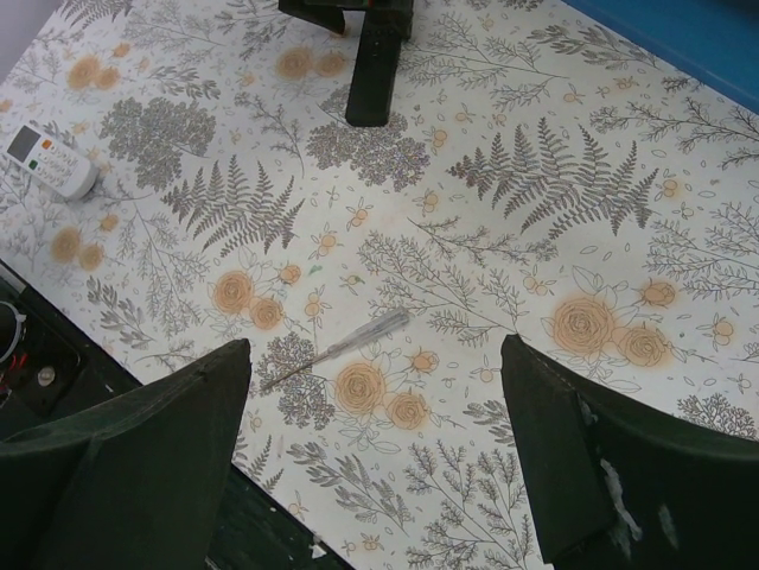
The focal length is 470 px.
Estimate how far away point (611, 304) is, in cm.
33.1
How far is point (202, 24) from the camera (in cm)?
51.4
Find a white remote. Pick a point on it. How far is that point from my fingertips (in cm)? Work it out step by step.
Where the fingertips would meet: pixel (375, 350), depth ~ 14.9 cm
White remote: pixel (56, 165), depth ~ 48.6 cm
Forward = object depth - fingertip depth = 48.6 - 14.9 = 33.7 cm
Right of the fingertips ~ -34.0 cm
Down from the fingertips ~ -15.0 cm
Distance = sqrt(forward**2 + right**2 + down**2) = sqrt(33.7**2 + (-34.0)**2 + (-15.0)**2) = 50.2 cm
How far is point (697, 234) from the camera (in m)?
0.33
